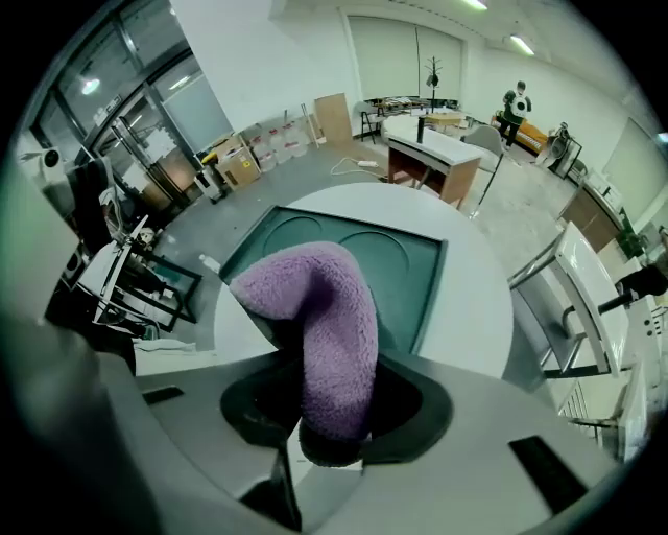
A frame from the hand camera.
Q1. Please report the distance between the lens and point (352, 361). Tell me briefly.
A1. Point (352, 361) lies at roughly 6.9 centimeters from the camera.

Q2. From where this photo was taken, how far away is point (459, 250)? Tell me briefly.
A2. Point (459, 250) has a depth from the camera of 21.1 centimeters.

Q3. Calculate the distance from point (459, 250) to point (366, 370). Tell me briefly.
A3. The segment joining point (459, 250) and point (366, 370) has a length of 24.1 centimeters.

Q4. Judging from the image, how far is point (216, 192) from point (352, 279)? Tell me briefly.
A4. Measured in 3D, the distance from point (216, 192) to point (352, 279) is 284.9 centimeters.

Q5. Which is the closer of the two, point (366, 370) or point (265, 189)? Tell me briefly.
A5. Of point (366, 370) and point (265, 189), the lower depth value goes to point (366, 370).

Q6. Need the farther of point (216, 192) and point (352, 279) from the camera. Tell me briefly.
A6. Between point (352, 279) and point (216, 192), the one that lies farther from the camera is point (216, 192).

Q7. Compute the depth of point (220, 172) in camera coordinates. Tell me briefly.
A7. The range from the camera to point (220, 172) is 175.8 centimeters.

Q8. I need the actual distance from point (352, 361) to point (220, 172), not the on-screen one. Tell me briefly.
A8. Point (352, 361) and point (220, 172) sit about 278.6 centimeters from each other.

